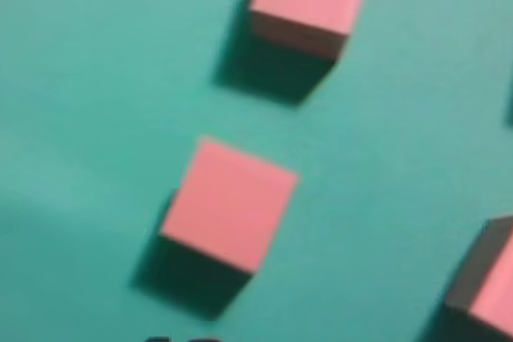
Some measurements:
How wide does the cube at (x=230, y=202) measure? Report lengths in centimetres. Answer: Probably around 3.0 centimetres.
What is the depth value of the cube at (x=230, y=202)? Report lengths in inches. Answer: Maybe 7.7 inches.
